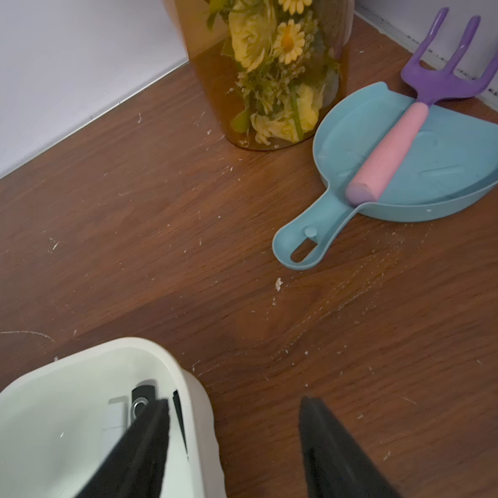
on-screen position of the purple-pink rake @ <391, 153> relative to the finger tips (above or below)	above
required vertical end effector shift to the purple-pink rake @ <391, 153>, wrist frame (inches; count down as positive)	-2
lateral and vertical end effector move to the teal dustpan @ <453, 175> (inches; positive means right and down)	[7, -2]
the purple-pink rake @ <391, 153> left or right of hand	right
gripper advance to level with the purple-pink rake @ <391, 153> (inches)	7
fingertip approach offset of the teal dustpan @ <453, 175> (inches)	7
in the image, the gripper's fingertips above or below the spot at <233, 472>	above
